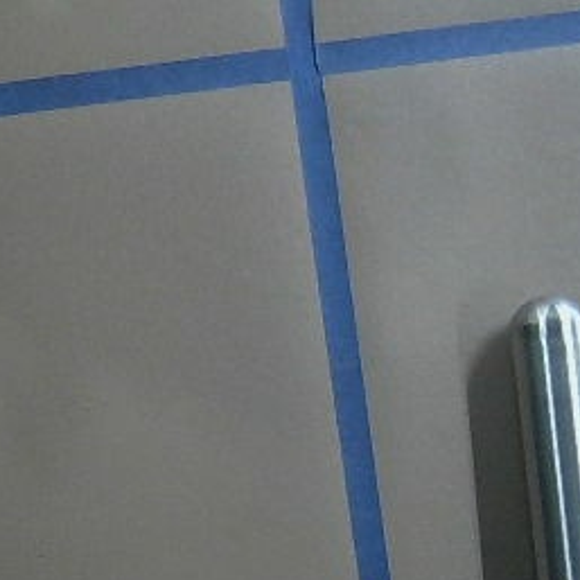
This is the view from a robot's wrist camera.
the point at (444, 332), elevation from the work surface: 0.00 meters
